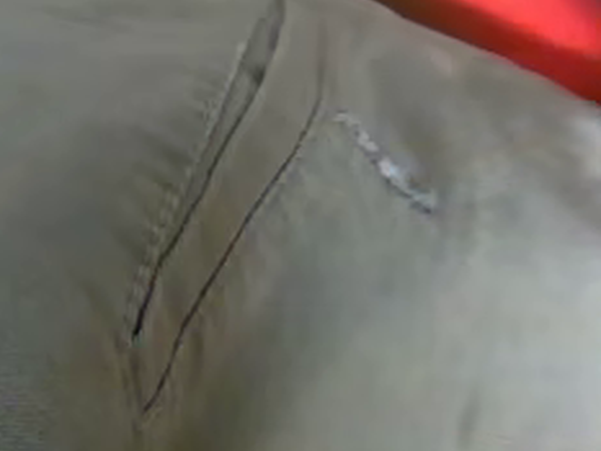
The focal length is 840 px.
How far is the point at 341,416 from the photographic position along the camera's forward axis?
308 mm

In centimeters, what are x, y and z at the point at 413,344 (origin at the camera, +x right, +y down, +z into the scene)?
(3.8, 4.2, 31.7)

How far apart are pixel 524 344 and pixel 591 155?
0.235 feet

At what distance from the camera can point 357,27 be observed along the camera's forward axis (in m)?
0.30

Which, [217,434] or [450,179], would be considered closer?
[217,434]

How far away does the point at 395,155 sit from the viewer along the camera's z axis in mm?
307

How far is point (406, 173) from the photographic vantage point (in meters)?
0.31

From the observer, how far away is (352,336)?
0.31 m

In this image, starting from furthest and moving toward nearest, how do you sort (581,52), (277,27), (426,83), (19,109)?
1. (581,52)
2. (426,83)
3. (277,27)
4. (19,109)

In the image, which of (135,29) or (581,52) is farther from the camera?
(581,52)

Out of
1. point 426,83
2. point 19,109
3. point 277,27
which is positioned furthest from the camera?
point 426,83

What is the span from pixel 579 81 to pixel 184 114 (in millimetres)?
153

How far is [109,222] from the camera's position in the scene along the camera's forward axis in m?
0.27

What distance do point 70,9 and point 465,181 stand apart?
0.495 feet

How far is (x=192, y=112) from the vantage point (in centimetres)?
27.6

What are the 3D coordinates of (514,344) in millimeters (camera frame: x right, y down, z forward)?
(74, 43, 329)

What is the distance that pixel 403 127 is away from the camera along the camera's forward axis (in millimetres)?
307

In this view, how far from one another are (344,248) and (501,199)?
0.06 meters

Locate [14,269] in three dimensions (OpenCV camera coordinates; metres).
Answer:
(-0.092, 0.014, 0.260)

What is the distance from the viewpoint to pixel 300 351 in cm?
30.0

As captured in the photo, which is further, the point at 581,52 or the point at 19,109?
the point at 581,52

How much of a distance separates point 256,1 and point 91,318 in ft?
0.39

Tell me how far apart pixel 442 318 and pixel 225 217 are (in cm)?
9.0
